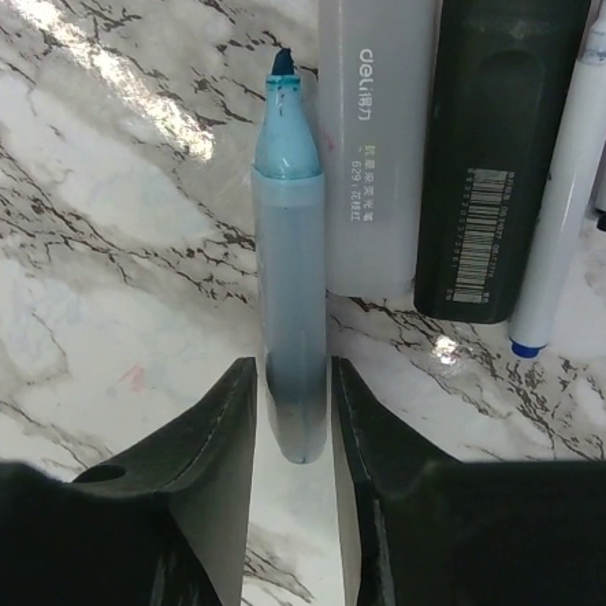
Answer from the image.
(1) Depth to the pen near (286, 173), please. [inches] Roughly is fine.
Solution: 4 in
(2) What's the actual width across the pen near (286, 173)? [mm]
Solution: 16 mm
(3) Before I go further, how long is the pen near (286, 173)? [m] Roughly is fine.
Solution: 0.10 m
